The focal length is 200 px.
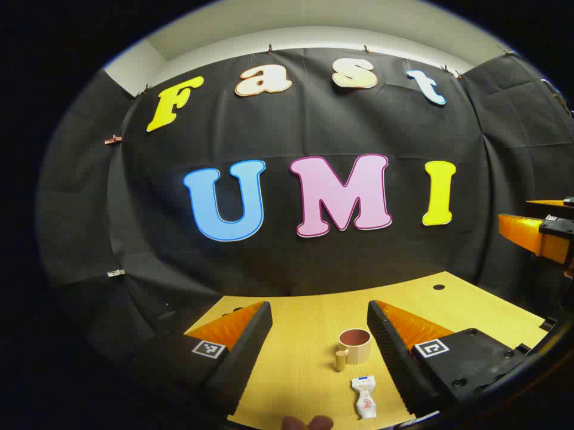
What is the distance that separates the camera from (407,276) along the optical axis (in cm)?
62.3

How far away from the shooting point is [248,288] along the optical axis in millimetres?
691

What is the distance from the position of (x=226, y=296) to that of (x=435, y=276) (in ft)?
3.003

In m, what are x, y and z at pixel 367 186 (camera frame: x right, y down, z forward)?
(0.276, -0.117, 0.615)

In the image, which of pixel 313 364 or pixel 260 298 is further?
pixel 260 298

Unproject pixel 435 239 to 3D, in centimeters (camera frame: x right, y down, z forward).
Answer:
(59.9, 11.5, 60.3)

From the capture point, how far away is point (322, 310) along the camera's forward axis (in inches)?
22.04

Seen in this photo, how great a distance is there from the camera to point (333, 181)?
616 mm

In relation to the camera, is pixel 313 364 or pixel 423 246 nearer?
pixel 313 364

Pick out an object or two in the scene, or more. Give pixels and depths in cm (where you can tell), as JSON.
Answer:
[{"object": "white toothpaste tube", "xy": [365, 396]}, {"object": "wooden desktop", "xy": [308, 352], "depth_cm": 35.7}, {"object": "tan cup", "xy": [354, 345]}]

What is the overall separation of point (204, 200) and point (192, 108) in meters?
0.438

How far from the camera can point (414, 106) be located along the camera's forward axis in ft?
1.765

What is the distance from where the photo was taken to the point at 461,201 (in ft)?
1.862

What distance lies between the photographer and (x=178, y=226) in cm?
65.5

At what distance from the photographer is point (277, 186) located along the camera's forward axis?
63.1 centimetres

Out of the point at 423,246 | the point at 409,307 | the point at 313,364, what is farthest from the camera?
the point at 423,246

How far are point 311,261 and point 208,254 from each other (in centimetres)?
38.9

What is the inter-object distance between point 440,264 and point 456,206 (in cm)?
30.2
